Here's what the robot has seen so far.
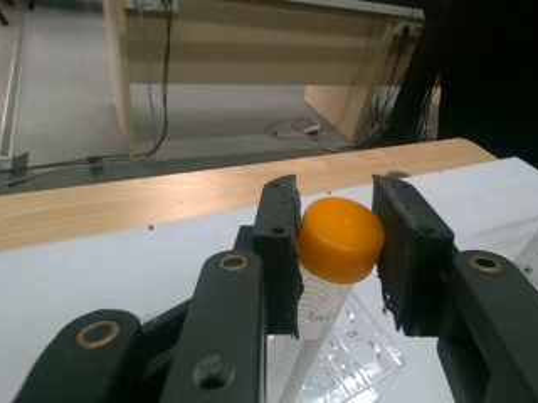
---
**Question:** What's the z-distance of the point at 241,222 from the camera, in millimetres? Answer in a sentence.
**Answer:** Measured from the camera, the point at 241,222 is 362 mm away.

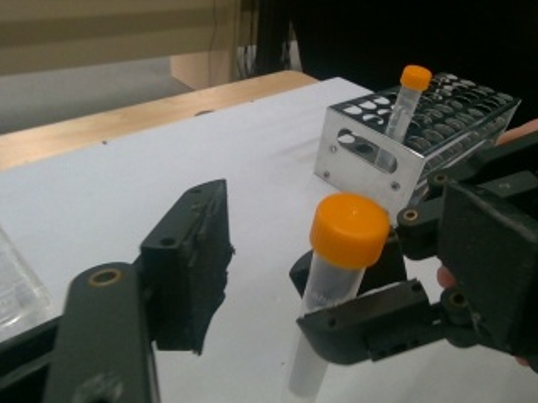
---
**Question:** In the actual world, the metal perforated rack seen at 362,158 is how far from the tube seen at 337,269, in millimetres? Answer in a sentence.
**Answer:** The tube seen at 337,269 lies at a distance from the metal perforated rack seen at 362,158 of about 234 mm.

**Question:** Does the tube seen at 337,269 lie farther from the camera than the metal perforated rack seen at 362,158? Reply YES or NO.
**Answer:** NO

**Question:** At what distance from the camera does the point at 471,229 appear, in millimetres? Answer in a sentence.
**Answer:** Along the camera's viewing axis, the point at 471,229 is 81 mm out.

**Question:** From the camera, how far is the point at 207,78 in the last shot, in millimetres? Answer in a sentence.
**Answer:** The estimated depth of the point at 207,78 in the last shot from the camera is 1915 mm.

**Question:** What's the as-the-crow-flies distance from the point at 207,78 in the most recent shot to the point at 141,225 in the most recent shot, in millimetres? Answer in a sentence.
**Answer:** The distance of the point at 207,78 in the most recent shot from the point at 141,225 in the most recent shot is about 1765 mm.

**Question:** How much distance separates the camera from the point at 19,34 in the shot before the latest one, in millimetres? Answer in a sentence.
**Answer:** The camera sees the point at 19,34 in the shot before the latest one at a depth of 2544 mm.

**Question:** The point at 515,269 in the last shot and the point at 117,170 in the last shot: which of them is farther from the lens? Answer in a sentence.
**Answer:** Looking at the point at 515,269 in the last shot and the point at 117,170 in the last shot, the one further back is the point at 117,170 in the last shot.

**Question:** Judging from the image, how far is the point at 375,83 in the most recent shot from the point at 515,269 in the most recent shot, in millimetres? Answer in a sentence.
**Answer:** distance from the point at 375,83 in the most recent shot to the point at 515,269 in the most recent shot is roughly 1271 mm

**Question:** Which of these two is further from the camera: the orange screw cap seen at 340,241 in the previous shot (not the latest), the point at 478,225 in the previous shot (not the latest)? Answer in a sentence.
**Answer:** Of the orange screw cap seen at 340,241 in the previous shot (not the latest) and the point at 478,225 in the previous shot (not the latest), the one sitting further away is the point at 478,225 in the previous shot (not the latest).

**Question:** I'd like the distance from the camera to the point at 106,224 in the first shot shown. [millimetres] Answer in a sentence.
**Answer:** The camera sees the point at 106,224 in the first shot shown at a depth of 364 mm.

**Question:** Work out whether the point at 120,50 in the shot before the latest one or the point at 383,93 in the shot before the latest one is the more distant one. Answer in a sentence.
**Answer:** In terms of distance to the camera, between the point at 120,50 in the shot before the latest one and the point at 383,93 in the shot before the latest one the larger belongs to the point at 383,93 in the shot before the latest one.

